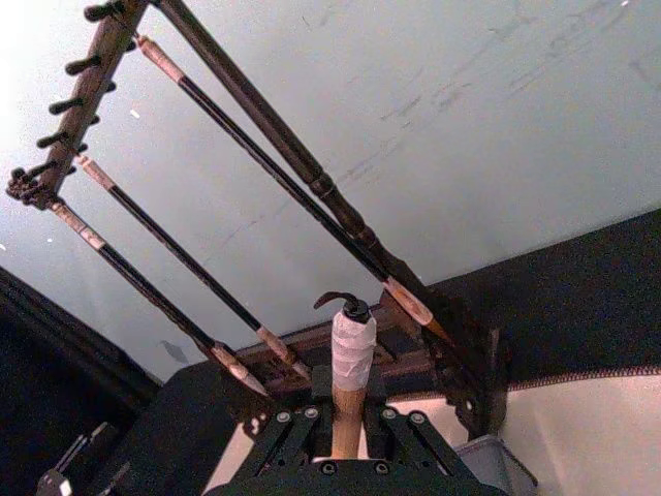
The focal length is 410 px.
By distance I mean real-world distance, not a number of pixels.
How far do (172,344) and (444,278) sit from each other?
0.627 metres

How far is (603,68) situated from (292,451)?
31.5cm

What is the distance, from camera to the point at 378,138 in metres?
0.375

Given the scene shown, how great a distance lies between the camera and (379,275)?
0.774 ft

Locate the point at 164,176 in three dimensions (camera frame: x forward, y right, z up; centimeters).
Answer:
(51.6, -20.8, 9.2)

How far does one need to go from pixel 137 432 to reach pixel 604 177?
0.874m

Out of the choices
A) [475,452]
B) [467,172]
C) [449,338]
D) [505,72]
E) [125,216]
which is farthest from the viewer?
[125,216]

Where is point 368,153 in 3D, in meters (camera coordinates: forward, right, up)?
(0.388, 0.038, 0.091)

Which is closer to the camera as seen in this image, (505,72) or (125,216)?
(505,72)

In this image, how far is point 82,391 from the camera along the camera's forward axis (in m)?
0.936

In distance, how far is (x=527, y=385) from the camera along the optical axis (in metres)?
0.283

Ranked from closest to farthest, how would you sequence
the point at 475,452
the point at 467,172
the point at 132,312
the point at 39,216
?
1. the point at 475,452
2. the point at 467,172
3. the point at 39,216
4. the point at 132,312

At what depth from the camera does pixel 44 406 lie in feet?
2.903

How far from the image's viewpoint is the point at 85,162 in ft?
0.927

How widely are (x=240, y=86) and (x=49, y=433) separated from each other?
99.5 cm

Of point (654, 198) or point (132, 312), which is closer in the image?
point (654, 198)

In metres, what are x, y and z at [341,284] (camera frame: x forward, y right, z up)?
(0.530, 0.017, -0.047)

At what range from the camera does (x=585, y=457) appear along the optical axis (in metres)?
0.225

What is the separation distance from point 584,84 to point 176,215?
48.3cm

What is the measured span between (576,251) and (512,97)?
142mm

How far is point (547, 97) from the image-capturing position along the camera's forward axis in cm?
30.2

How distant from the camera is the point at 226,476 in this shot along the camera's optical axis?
0.458 m
